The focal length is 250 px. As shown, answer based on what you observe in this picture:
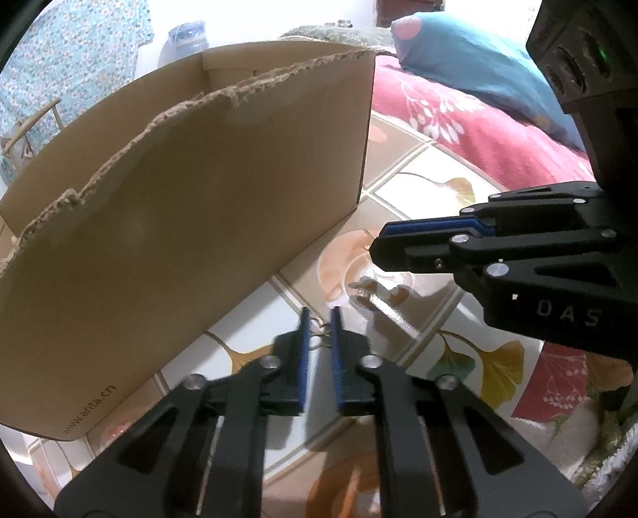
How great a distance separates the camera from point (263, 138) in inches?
3.14

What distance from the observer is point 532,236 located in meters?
0.060

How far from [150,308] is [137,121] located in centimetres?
22.0

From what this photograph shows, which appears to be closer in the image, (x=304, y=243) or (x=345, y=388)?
(x=345, y=388)

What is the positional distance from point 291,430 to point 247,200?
10.8cm

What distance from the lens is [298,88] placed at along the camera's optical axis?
75 mm

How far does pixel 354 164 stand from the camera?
0.452ft

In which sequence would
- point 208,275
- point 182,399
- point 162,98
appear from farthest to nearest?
1. point 162,98
2. point 208,275
3. point 182,399

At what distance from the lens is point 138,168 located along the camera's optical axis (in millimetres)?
52

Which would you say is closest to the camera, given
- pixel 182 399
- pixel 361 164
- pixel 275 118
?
pixel 182 399

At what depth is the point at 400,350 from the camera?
120 mm

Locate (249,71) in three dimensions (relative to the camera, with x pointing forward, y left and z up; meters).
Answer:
(0.153, 0.057, 0.153)

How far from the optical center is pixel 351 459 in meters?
0.089

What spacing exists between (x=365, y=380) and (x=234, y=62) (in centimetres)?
24.3

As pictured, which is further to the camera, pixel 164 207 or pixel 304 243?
pixel 304 243

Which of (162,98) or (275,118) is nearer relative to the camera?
(275,118)

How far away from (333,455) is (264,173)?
13.1cm

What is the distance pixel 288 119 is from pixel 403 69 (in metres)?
0.499

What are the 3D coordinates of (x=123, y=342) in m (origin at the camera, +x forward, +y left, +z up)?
(0.079, 0.086, -0.037)

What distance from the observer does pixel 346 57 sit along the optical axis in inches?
3.09

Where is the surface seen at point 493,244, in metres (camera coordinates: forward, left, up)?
(0.069, -0.059, 0.005)

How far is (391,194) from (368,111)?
0.267 feet

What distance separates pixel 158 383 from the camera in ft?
0.355
